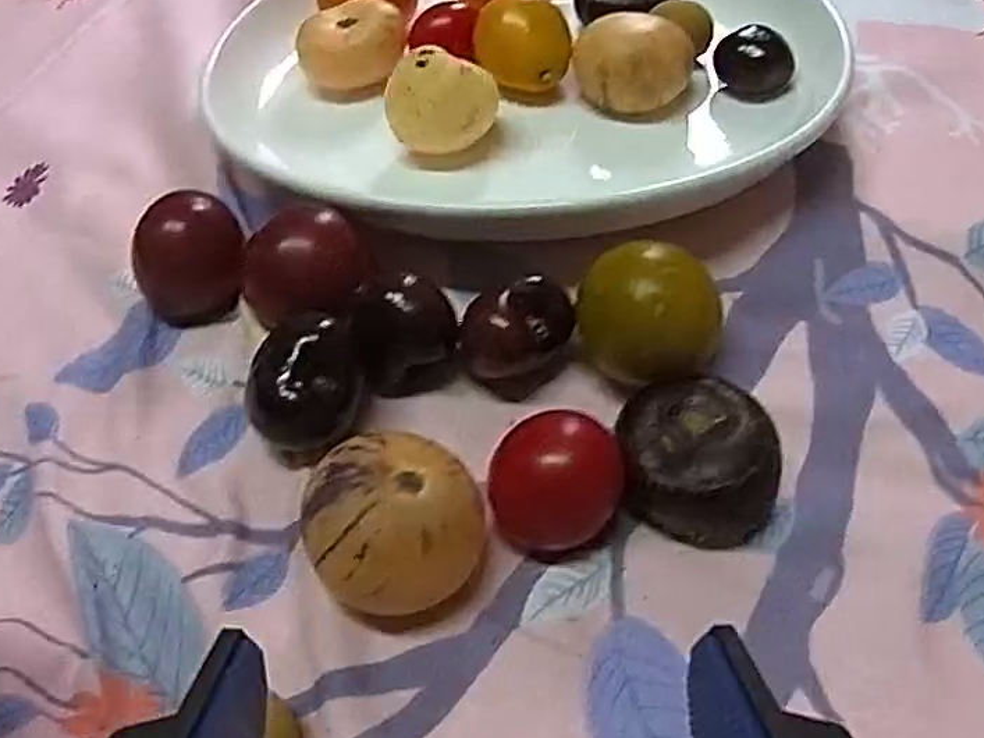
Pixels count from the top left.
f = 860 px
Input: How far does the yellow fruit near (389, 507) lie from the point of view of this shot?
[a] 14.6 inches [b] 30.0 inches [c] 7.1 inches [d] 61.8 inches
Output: c
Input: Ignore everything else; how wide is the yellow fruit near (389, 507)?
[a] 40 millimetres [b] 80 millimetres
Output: a
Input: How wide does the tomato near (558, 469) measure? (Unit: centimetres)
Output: 3.1 centimetres
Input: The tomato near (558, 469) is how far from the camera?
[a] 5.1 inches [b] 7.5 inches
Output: b
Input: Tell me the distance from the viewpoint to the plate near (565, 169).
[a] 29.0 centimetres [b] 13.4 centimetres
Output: a
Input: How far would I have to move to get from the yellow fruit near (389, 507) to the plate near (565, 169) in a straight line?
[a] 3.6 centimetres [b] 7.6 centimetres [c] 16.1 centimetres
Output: c
